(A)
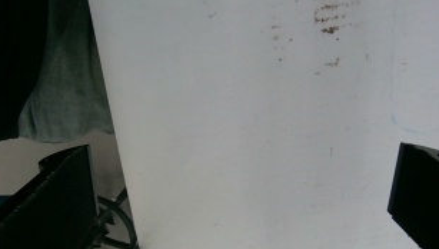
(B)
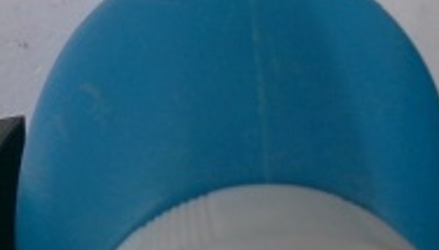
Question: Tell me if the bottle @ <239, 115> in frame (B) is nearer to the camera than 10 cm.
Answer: Yes

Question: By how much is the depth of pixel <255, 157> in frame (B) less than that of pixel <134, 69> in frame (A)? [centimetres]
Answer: 24.6 cm

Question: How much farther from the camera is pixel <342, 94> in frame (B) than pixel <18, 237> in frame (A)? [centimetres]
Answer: 3.4 cm

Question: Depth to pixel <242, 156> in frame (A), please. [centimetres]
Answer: 35.2 cm

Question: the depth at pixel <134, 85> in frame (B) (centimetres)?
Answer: 8.7 cm

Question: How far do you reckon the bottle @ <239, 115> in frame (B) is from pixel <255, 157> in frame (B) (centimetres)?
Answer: 0.8 cm

